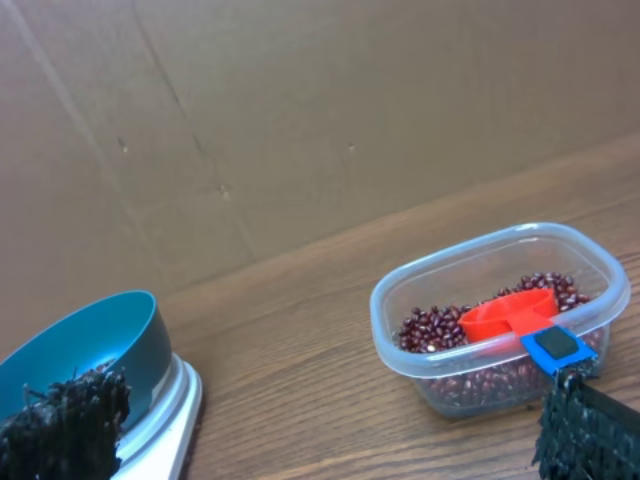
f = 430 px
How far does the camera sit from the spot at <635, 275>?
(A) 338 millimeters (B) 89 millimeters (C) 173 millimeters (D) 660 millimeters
A
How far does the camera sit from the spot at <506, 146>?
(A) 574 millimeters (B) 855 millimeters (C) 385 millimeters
A
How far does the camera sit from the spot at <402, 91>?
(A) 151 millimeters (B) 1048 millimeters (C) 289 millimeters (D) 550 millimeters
D
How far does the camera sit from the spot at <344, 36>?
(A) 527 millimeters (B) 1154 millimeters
A
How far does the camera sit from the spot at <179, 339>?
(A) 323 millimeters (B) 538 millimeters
B
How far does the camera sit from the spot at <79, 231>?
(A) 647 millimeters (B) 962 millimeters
A
